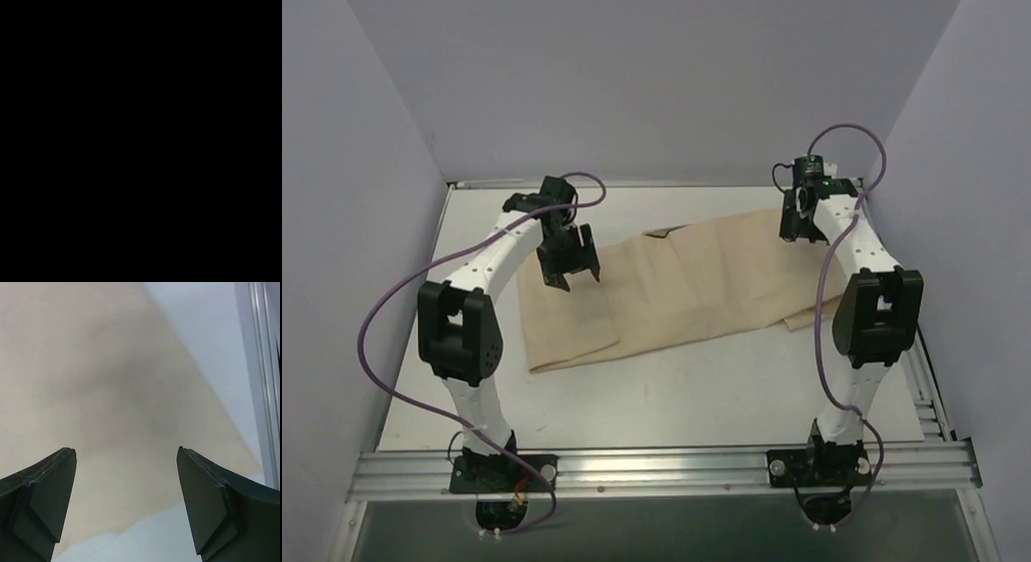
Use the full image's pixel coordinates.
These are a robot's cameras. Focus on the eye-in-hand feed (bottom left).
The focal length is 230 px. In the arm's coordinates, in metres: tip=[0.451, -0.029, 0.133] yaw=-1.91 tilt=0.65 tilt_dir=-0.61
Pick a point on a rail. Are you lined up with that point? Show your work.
Rail: pixel (265, 369)
Where the gripper would land if lowered vertically: (102, 411)
Offset right in the picture ≈ 0.220 m
Offset up in the picture ≈ 0.048 m
Picture right, in the arm's axes = (cos(yaw), sin(yaw)) = (cos(-1.91), sin(-1.91)) = (-0.333, -0.943)
Picture up, in the arm's axes = (-sin(yaw), cos(yaw)) = (0.943, -0.333)
Move = offset right · picture right + offset up · picture up = 0.220 · (-0.333, -0.943) + 0.048 · (0.943, -0.333) = (-0.028, -0.223) m
New position = tip + move = (0.451, -0.029) + (-0.028, -0.223) = (0.423, -0.252) m
Distance to move = √((-0.028)² + (-0.223)²) = 0.225 m
Lined up (within 0.02 m)? 0.225 ≥ 0.02, so no
